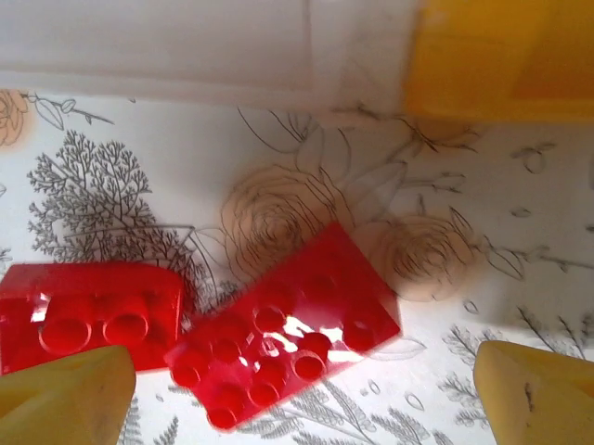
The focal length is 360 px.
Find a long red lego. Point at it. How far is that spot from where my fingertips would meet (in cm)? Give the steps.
Where the fingertips would meet: at (304, 360), depth ≈ 9.3 cm
Long red lego: at (288, 338), depth ≈ 9.4 cm
Forward = object depth - fingertip depth = 9.4 - 9.3 = 0.1 cm
Right of the fingertips ≈ -0.4 cm
Down from the fingertips ≈ -0.5 cm
Distance = √(forward² + right² + down²) = √(0.1² + (-0.4)² + (-0.5)²) = 0.6 cm
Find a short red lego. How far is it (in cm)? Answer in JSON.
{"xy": [88, 315], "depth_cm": 10.5}
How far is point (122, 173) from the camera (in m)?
0.116
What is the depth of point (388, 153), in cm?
9.9
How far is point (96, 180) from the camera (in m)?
0.118
